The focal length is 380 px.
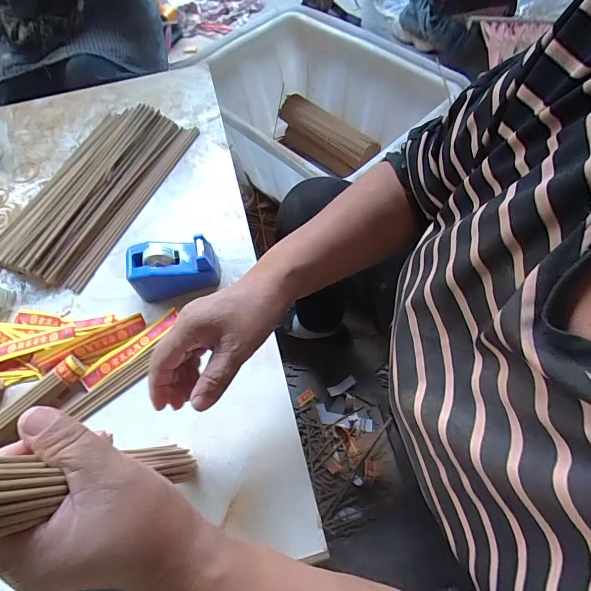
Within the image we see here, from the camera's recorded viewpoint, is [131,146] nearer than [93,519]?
No

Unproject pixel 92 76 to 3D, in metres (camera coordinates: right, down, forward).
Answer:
(-0.388, -0.419, 0.728)

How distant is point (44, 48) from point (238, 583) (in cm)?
94.0

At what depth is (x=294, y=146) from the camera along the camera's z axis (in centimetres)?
111.6

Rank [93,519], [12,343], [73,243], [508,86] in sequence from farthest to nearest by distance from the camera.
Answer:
[73,243]
[12,343]
[508,86]
[93,519]

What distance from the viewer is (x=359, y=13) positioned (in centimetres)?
145.4

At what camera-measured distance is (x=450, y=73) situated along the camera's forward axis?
0.82 metres

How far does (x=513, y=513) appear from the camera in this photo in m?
0.19

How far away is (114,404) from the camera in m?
0.41

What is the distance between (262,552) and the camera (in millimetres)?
225

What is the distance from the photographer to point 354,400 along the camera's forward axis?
0.82m

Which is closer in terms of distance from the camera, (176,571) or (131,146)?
(176,571)

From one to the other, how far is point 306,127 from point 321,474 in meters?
0.89

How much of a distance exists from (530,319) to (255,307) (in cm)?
17.5

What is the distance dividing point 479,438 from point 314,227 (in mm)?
207

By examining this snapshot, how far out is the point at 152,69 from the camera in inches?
32.77

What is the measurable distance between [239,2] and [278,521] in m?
1.87

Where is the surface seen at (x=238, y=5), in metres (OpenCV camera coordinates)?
(-0.234, -1.189, 1.556)

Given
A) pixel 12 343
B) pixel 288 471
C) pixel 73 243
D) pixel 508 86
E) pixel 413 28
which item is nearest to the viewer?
pixel 508 86

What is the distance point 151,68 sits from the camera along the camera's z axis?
0.83m

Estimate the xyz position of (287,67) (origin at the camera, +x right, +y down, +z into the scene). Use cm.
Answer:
(-2.3, -63.0, 104.8)

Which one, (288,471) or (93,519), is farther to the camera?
(288,471)
